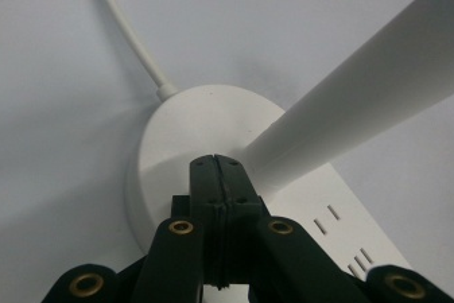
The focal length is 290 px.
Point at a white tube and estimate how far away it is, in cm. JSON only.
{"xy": [407, 70], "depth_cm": 6.2}
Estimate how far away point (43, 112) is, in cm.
13.8
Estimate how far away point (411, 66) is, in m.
0.06
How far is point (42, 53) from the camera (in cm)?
15.1
